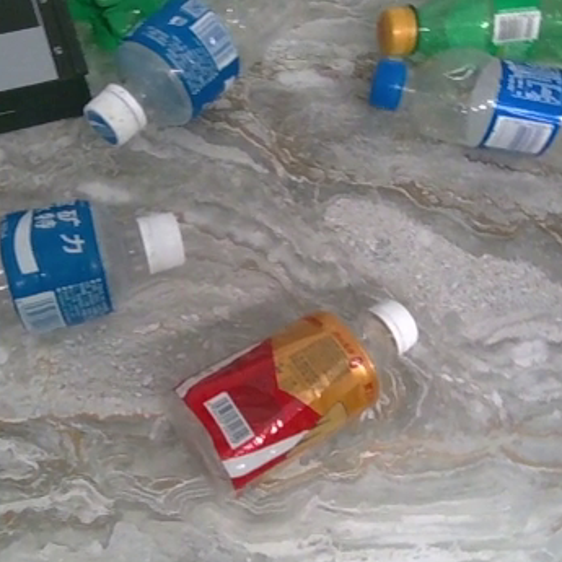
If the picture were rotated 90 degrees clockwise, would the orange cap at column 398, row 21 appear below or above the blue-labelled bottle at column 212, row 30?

below

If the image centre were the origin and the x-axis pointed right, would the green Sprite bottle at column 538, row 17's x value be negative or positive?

positive

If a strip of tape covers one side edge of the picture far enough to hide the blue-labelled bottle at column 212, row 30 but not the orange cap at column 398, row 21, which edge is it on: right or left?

left

